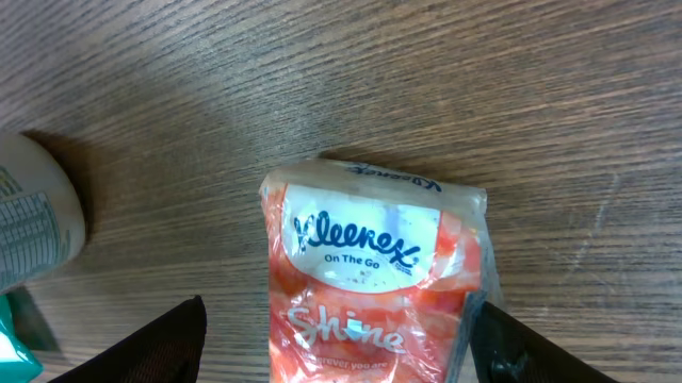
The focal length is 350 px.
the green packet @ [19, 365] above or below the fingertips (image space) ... below
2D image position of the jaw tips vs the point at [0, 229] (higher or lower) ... lower
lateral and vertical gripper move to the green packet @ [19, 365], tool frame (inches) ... left by 7.6; down by 4.4
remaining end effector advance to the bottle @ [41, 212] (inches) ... 1.9
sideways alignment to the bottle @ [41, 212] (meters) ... left by 0.119
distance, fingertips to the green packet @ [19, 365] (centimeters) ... 23.4
